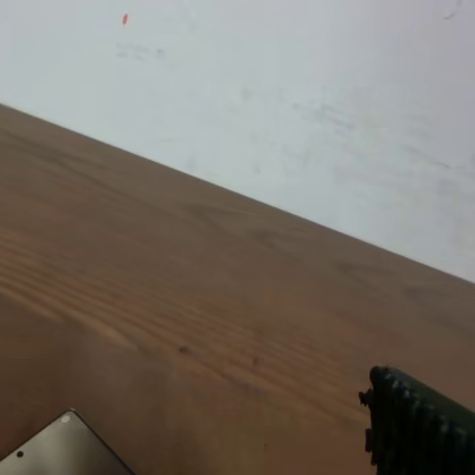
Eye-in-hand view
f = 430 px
Measured only along the gripper's pointing direction, how far away from the fingertips is the phone?
Answer:
Approximately 9.3 centimeters.
Left/right offset of the phone with respect to the end effector?
Answer:
Left 6.6 centimeters.
